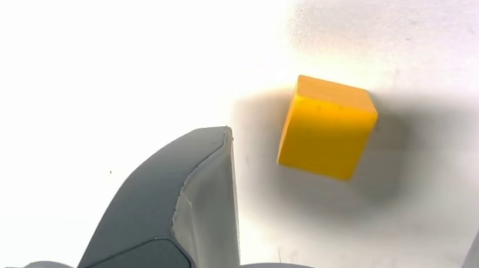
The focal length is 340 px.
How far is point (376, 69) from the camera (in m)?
0.189
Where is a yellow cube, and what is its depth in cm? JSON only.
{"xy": [331, 117], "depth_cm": 16.3}
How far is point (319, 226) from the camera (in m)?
0.248
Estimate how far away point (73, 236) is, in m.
0.304
